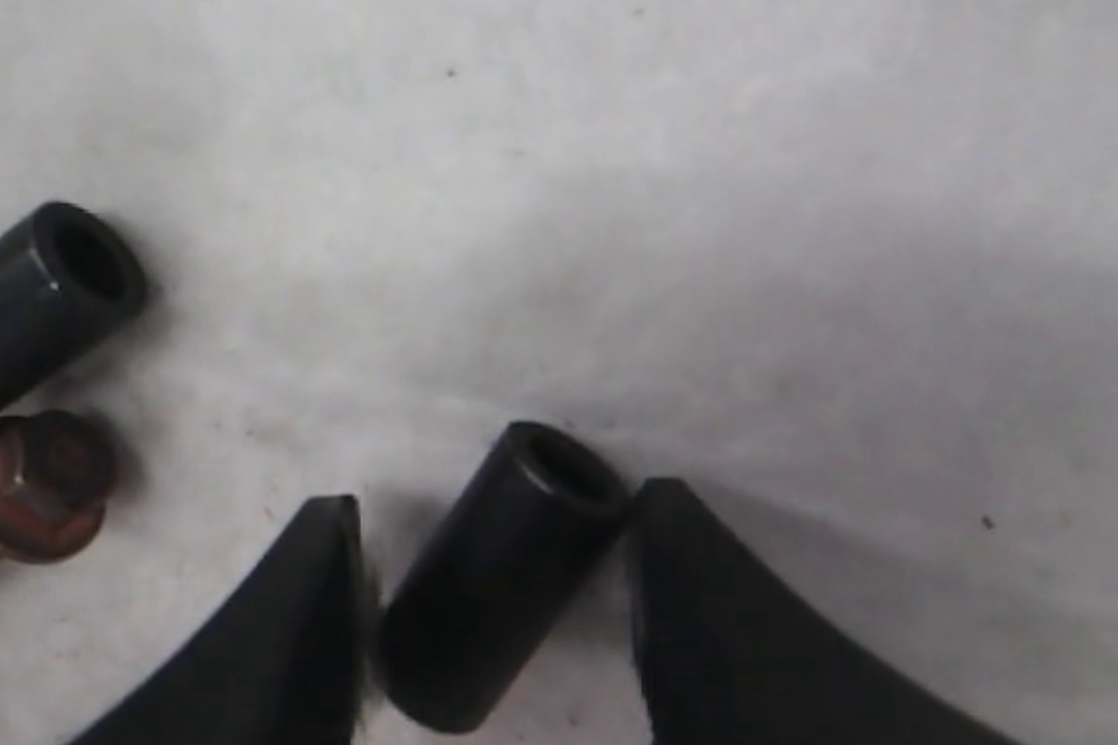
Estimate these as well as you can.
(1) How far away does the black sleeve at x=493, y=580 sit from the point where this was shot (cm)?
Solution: 10.7 centimeters.
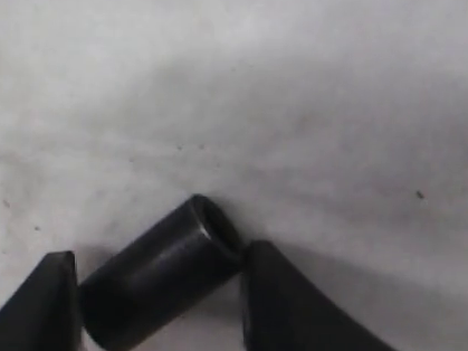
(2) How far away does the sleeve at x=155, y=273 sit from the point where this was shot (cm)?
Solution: 10.4 centimeters.
